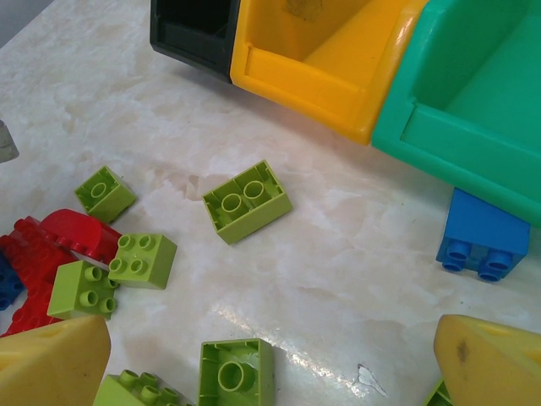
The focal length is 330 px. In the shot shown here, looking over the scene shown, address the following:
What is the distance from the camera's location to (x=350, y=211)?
20.5 cm

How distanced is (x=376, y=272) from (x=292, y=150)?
106mm

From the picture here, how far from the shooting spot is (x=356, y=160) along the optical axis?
222 mm

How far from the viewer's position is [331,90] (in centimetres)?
18.7

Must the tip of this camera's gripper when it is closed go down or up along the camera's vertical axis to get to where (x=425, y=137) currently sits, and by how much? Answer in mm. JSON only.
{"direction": "up", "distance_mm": 68}

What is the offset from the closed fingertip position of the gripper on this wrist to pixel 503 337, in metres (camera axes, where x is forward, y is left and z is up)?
(-0.018, -0.052, 0.006)

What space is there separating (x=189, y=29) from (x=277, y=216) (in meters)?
0.18

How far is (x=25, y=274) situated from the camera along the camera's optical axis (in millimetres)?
232

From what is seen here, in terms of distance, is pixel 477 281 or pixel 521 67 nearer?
pixel 477 281

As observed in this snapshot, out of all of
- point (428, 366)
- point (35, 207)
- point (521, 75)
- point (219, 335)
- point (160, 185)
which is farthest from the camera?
point (35, 207)

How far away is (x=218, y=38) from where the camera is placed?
249mm

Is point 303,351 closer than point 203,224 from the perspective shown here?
Yes

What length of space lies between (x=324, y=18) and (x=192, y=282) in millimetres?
228

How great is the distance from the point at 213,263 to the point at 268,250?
0.122ft

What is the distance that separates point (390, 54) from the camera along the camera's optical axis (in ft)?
0.52

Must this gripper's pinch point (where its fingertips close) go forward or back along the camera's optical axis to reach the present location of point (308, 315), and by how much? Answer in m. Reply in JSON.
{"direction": "forward", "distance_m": 0.088}

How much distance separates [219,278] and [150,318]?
5.1 centimetres

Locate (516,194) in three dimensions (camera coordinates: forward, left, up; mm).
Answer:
(137, -102, 5)

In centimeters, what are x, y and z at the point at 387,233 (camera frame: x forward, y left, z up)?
(19.1, -6.7, -1.5)

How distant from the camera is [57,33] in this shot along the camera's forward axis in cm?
48.2

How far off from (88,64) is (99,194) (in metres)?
0.24

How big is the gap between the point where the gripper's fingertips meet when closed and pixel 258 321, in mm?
99

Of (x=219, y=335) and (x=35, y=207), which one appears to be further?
(x=35, y=207)

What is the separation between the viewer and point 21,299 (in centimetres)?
24.8

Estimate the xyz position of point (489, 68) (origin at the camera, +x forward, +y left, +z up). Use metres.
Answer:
(0.218, -0.146, 0.091)

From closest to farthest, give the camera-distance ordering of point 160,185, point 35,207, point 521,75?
point 521,75 < point 160,185 < point 35,207

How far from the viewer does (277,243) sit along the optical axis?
0.21 m
